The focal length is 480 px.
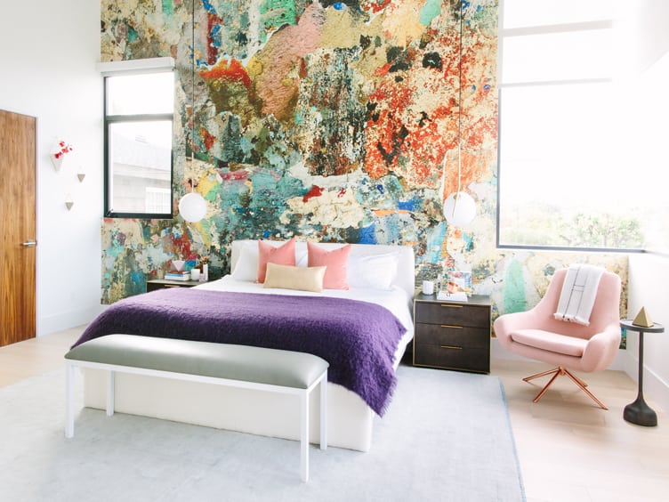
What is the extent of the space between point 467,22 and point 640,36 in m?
1.38

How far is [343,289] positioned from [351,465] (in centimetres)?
187

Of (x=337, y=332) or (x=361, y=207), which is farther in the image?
(x=361, y=207)

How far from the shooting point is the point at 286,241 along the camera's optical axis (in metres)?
4.85

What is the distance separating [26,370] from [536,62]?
495cm

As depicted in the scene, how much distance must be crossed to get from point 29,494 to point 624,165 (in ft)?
15.5

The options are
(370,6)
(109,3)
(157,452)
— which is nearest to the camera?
(157,452)

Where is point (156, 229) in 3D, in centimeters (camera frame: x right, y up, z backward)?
(-199, 24, -539)

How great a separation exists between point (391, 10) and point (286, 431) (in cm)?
380

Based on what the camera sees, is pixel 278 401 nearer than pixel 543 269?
Yes

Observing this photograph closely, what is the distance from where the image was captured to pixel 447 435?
2.79 metres

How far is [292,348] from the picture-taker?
270cm

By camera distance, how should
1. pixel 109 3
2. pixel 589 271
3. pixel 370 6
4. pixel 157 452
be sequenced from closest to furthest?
pixel 157 452
pixel 589 271
pixel 370 6
pixel 109 3

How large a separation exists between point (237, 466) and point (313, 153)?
3162 mm

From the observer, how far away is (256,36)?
4945mm

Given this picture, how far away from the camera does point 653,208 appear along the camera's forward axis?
12.6ft

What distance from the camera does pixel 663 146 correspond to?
3.59 meters

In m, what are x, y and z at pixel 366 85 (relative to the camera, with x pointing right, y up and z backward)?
(0.31, 1.58, -4.61)

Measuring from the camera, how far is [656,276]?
348cm

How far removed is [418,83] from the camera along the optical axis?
446 cm

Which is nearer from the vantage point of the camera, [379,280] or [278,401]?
[278,401]

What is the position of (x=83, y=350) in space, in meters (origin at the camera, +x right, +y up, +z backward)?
(-1.40, -0.55, -2.69)

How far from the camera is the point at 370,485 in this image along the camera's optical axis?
224 centimetres
